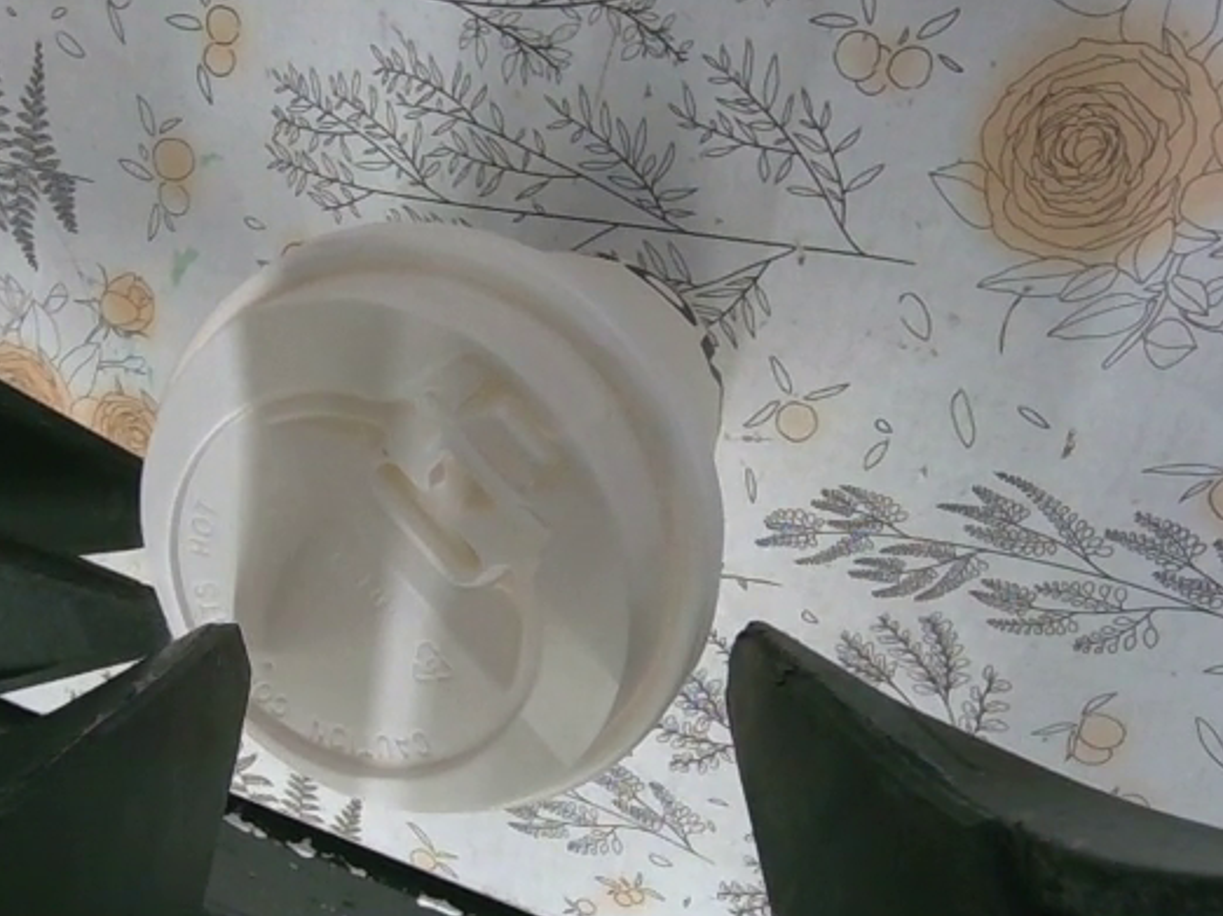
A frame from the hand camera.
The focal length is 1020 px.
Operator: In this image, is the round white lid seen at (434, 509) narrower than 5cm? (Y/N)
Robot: N.
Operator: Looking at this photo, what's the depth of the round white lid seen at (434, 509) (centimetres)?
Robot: 12.9cm, roughly.
